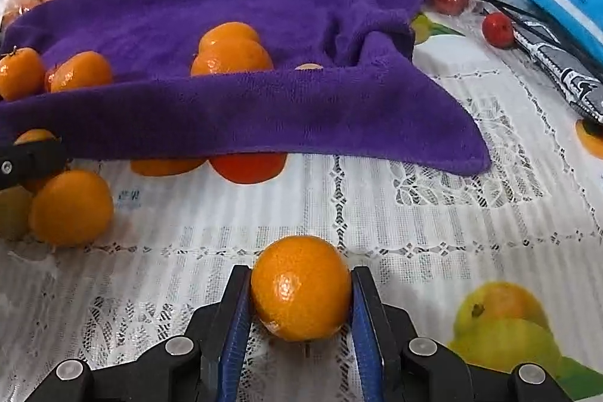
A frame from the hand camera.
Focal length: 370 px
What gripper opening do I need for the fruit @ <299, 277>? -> The physical width of the fruit @ <299, 277> comes out to 2.9 cm.
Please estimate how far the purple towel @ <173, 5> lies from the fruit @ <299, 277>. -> The purple towel @ <173, 5> and the fruit @ <299, 277> are 29.8 cm apart.
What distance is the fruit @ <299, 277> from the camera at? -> The fruit @ <299, 277> has a depth from the camera of 10.0 cm.
